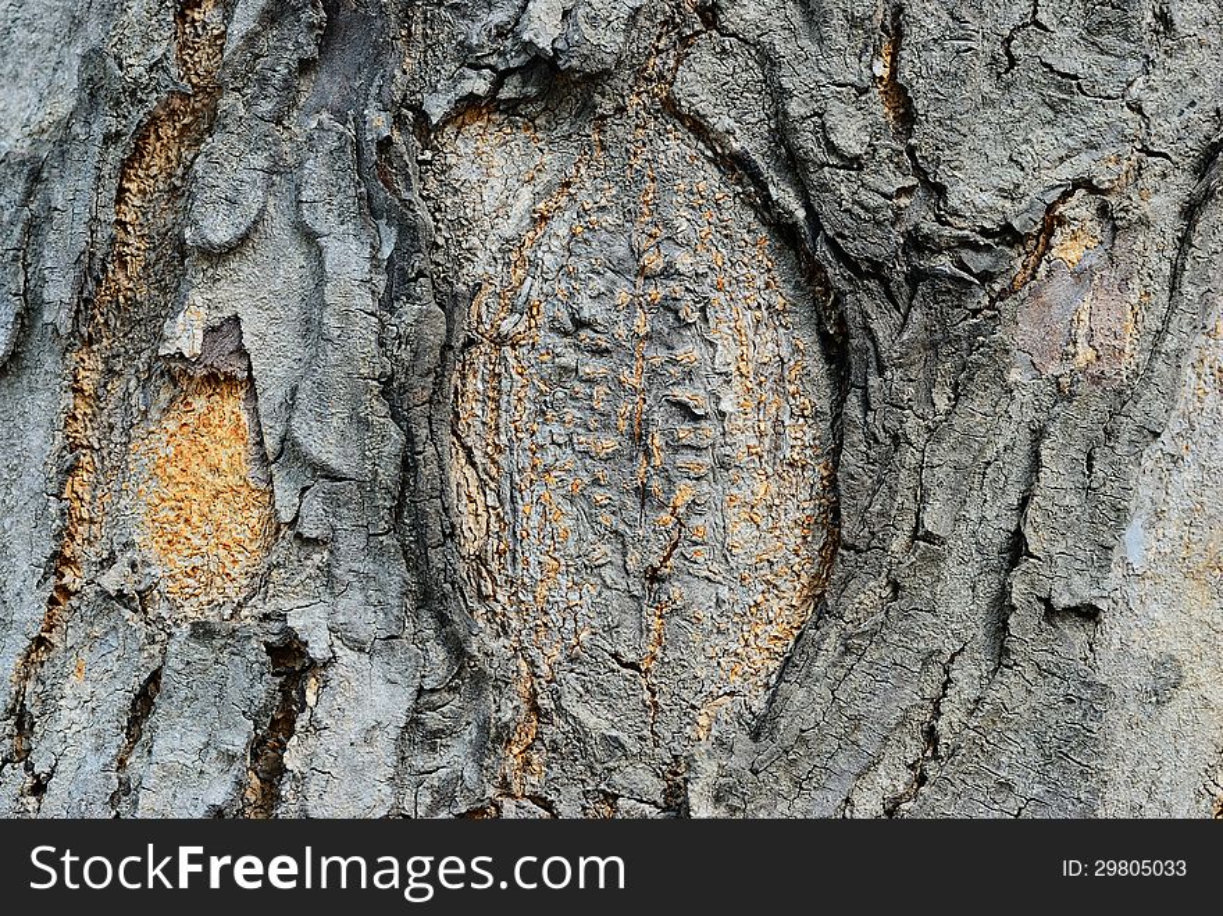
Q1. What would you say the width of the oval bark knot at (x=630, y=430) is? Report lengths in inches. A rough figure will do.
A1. 4 in

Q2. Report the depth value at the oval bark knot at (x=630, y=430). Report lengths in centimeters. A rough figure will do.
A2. 38 cm

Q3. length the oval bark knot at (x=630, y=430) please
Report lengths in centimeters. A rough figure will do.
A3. 17 cm

